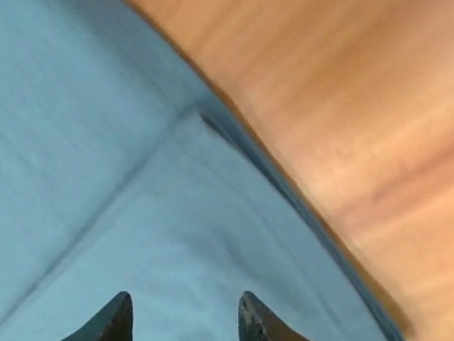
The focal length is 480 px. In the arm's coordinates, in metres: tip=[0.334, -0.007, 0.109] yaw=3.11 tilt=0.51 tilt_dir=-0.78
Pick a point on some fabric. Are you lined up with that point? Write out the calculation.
Fabric: at (11, 160)
Where the gripper would land: (264, 188)
Gap right in the image ≈ -0.147 m
Gap up in the image ≈ -0.006 m (as if seen from straight overhead; perspective puts the point's pixel above the landing spot)
Image right, in the arm's axes = (cos(yaw), sin(yaw)) = (cos(3.11), sin(3.11)) = (-1.000, 0.032)
Image up, in the arm's axes = (-sin(yaw), cos(yaw)) = (-0.032, -1.000)
Move = gap right · image right + gap up · image up = -0.147 · (-1.000, 0.032) + (-0.006) · (-0.032, -1.000) = (0.147, 0.001) m
Goal = tip + move = (0.334, -0.007) + (0.147, 0.001) = (0.481, -0.006) m
Distance to move = √(0.147² + 0.001²) = 0.147 m
Lined up (within 0.02 m)? 0.147 ≥ 0.02, so no
